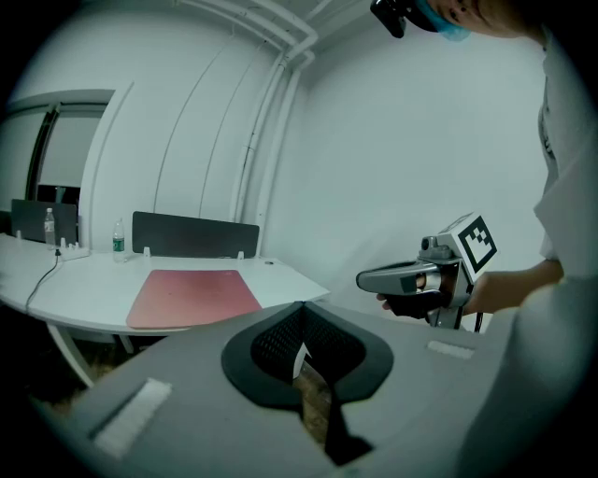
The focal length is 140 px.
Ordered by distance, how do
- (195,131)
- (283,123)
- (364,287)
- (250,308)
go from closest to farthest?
1. (364,287)
2. (250,308)
3. (195,131)
4. (283,123)

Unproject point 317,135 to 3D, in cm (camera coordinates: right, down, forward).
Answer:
(13.8, -82.8, 100.2)

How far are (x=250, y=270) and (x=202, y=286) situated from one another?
322mm

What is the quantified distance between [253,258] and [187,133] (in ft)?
3.28

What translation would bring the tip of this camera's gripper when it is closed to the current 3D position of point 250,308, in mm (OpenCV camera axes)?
(-187, 207, 352)

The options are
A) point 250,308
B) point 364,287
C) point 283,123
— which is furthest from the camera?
point 283,123

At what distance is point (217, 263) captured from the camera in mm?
780

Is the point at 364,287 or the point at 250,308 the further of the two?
the point at 250,308

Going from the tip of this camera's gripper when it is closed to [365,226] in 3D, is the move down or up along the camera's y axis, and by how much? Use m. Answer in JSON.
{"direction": "up", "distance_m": 0.110}

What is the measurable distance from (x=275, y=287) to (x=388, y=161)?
34.94 inches

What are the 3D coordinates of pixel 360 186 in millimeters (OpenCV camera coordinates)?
(344, -292, 749)

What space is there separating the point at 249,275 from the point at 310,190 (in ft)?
2.33

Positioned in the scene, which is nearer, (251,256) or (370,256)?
(370,256)

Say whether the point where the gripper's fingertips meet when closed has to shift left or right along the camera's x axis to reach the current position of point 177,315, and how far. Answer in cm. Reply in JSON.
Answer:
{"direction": "left", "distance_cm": 37.8}

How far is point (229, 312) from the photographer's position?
0.41 metres

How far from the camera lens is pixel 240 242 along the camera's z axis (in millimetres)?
930

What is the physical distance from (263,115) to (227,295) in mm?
1235

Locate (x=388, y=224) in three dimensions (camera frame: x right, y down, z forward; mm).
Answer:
(434, -61, 629)

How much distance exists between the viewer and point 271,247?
3.971 ft

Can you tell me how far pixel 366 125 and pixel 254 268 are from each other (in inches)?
45.97

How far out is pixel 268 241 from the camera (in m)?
1.19

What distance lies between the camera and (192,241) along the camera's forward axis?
730 millimetres

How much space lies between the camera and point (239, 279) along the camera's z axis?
661mm

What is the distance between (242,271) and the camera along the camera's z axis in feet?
2.50

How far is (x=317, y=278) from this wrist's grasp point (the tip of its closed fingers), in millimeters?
833

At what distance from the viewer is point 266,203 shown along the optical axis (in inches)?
41.10
